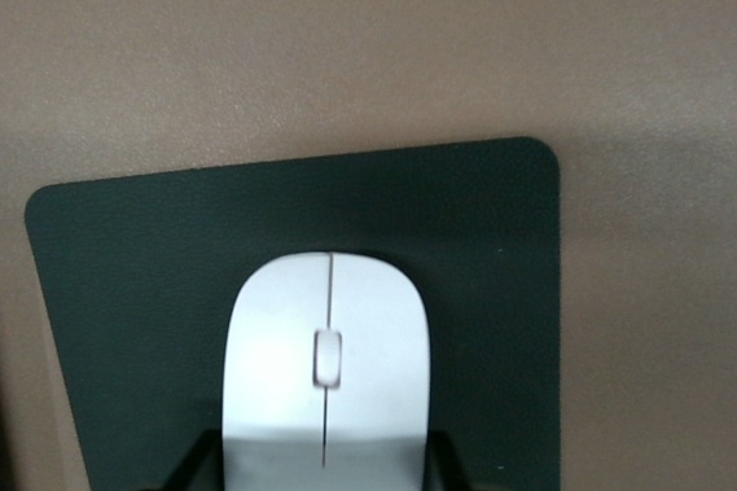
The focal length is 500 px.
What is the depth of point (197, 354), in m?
0.16
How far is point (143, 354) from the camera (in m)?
0.16
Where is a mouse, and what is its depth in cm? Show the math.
Position in the image: (328, 365)
Edge pixels: (223, 419), (428, 419)
Span in the image = 428 - 223 = 205 px
Real span ≈ 5.6 cm
Depth = focal length * real span / span in the image = 500 * 5.6 / 205 = 13.7 cm
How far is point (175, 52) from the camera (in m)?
0.14
